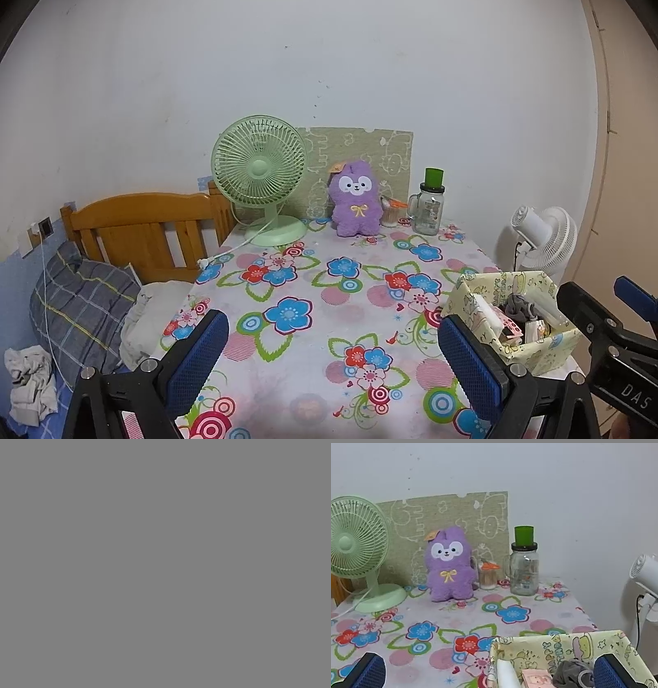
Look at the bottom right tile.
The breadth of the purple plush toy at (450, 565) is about 12.9 centimeters.
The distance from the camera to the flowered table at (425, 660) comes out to 45.8 centimeters.
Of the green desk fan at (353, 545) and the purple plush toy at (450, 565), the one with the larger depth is the purple plush toy.
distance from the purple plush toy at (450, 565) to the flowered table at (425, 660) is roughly 29.9 centimeters
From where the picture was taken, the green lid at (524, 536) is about 64.9 centimeters away.
